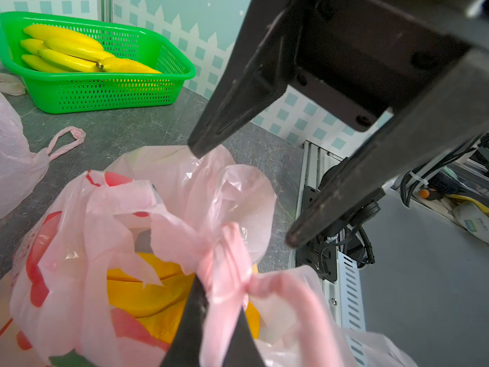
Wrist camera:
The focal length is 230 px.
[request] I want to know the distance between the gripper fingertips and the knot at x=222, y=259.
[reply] 0.016 meters
